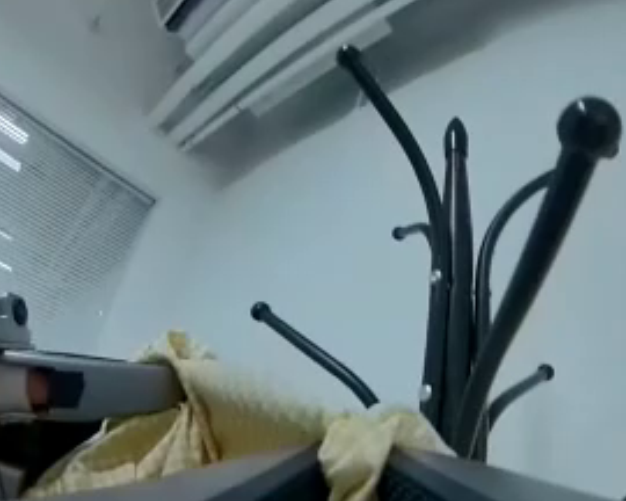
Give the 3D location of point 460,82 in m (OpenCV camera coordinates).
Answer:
(0.484, -0.580, 1.073)

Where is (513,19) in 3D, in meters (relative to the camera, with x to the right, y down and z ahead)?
(0.712, -0.877, 1.057)

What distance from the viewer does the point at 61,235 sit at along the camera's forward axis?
61.40 inches

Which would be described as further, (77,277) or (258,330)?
(77,277)

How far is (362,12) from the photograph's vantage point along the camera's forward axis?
1232mm

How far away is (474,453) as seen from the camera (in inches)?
7.98

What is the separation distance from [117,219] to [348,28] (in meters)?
1.440

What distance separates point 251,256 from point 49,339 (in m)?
1.023

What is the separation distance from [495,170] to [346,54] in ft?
2.147

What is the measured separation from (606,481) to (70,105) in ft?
8.058

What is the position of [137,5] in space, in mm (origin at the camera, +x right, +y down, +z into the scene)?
(-1200, -1628, 2035)

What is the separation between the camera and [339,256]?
103.5cm

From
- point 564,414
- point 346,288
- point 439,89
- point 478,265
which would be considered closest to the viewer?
point 478,265

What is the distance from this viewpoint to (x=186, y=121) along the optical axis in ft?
6.414

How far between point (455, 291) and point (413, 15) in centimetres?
180.7

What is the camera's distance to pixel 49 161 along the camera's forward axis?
157.7cm

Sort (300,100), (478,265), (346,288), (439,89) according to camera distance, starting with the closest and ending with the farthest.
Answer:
(478,265) < (346,288) < (439,89) < (300,100)

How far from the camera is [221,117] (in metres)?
1.863

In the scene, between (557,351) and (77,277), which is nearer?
(557,351)

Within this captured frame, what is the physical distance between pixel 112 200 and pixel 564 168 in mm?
2033

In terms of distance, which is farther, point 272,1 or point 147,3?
point 147,3

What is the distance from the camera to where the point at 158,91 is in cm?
207.5

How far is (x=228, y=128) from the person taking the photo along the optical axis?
7.827 ft
